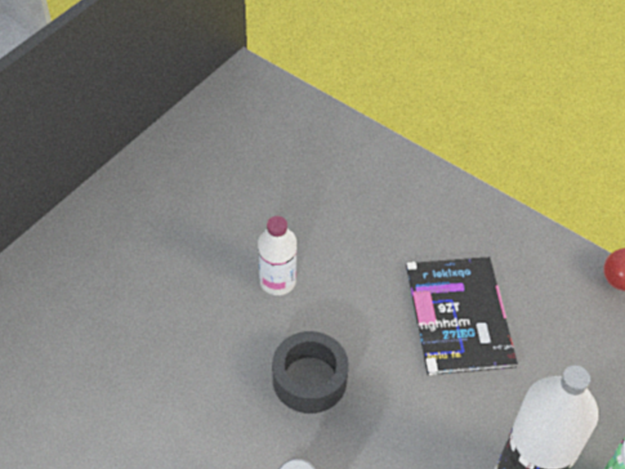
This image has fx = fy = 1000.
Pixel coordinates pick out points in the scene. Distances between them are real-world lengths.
Query: Length of the straight line joining the spot at pixel <214, 231> and the spot at pixel <317, 354>?
Result: Approx. 0.29 m
Query: Tell me the distance from the viewpoint to the spot at pixel <324, 315>.
Result: Approx. 1.54 m
Query: In this picture, how far from the camera is the spot at pixel <214, 231>?
Result: Approx. 1.63 m
Query: Depth of the spot at pixel <481, 367> from the viewer?
Result: Approx. 1.49 m
Query: How far do you reckon the spot at pixel <312, 411> is from the spot at pixel <306, 356>?
Result: Approx. 0.09 m
Query: What's the depth of the spot at pixel <473, 264> in this frame?
Result: Approx. 1.59 m
Query: Tell me the distance from the camera to the spot at pixel <317, 354>.
Result: Approx. 1.49 m
Query: Please report the distance between the lens and the spot at pixel <306, 356>.
Result: Approx. 1.49 m
